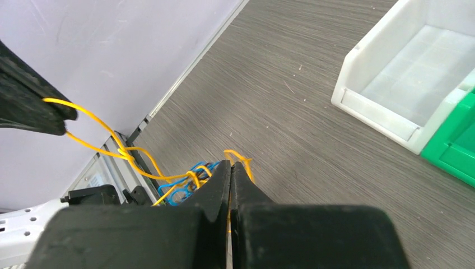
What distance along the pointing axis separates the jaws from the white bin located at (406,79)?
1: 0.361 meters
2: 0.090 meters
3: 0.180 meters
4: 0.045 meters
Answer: 3
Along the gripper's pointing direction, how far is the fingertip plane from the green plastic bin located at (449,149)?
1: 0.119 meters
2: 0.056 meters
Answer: 2
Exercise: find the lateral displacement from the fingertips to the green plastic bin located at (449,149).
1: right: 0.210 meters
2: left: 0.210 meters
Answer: 1
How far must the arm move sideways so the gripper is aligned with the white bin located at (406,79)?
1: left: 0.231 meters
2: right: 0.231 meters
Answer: 2
